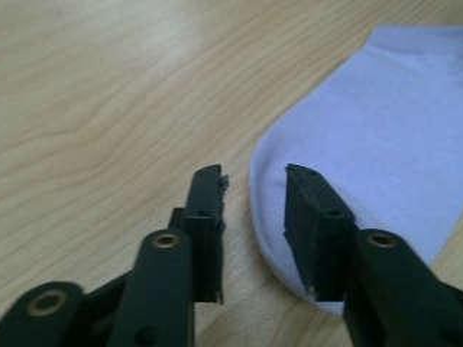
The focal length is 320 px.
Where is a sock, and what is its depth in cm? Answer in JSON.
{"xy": [407, 145], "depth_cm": 13.0}
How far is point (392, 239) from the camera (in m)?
0.069
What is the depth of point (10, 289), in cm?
11.4
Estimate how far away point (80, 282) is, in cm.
11.5
